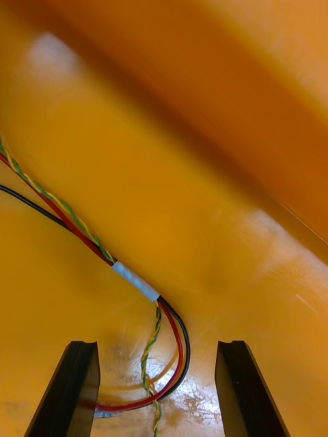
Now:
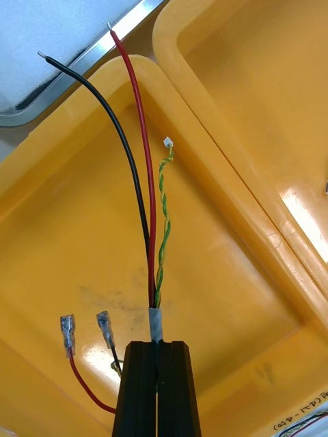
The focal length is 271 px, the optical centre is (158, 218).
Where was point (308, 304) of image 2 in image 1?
out of view
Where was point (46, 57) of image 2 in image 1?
out of view
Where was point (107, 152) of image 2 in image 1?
out of view
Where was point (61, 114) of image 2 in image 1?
out of view
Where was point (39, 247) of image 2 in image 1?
out of view
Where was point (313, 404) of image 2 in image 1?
out of view
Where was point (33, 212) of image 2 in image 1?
out of view
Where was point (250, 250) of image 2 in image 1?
out of view
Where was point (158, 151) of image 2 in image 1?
[77, 75]
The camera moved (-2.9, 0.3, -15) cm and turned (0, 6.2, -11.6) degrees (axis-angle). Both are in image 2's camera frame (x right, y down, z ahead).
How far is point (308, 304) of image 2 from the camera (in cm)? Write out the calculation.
Same point in image 1: out of view, so can't triangulate
Depth by eye ~ 22.4 cm
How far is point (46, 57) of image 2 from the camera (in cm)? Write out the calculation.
Same point in image 1: out of view, so can't triangulate
Depth by eye ~ 21.2 cm
